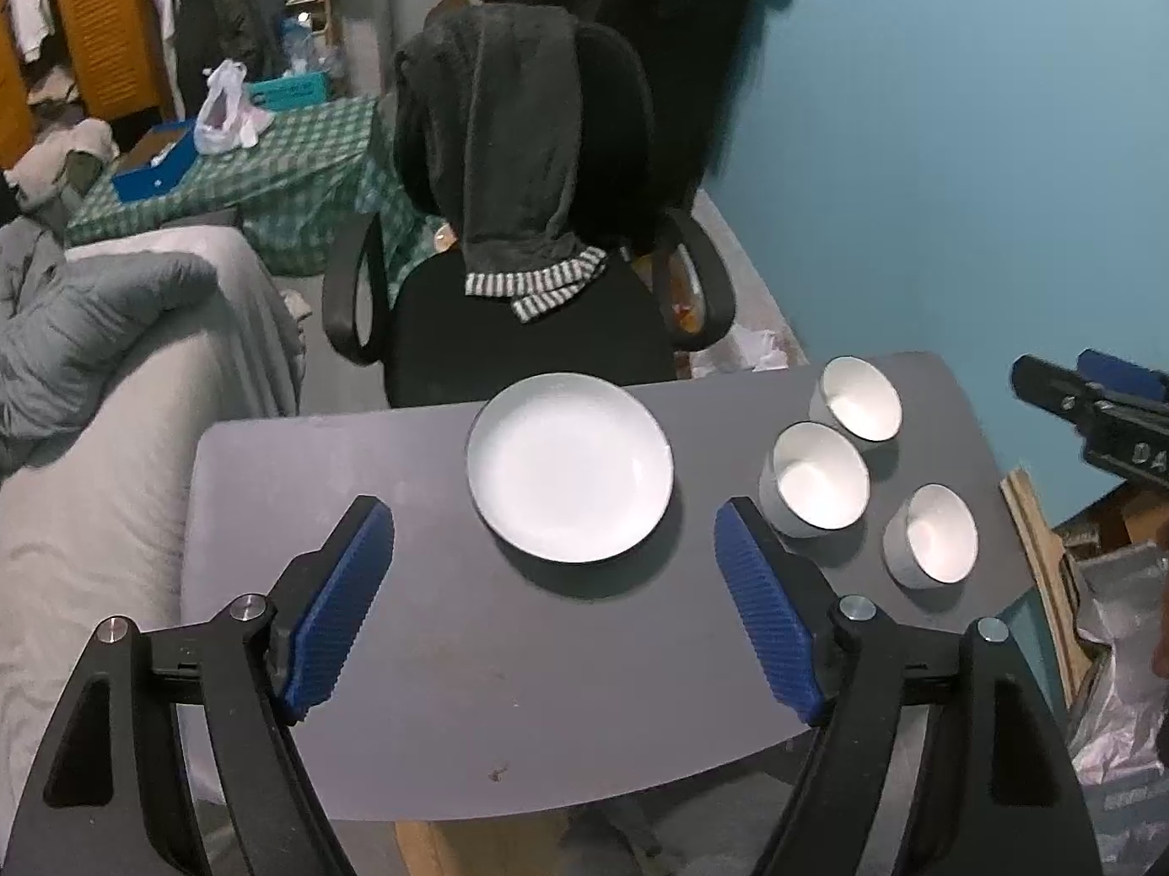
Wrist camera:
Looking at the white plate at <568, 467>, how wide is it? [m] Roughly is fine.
0.17 m
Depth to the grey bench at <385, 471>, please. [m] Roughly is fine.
0.44 m
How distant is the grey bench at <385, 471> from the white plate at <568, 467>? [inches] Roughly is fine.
6 in
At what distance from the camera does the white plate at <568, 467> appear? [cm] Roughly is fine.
45 cm
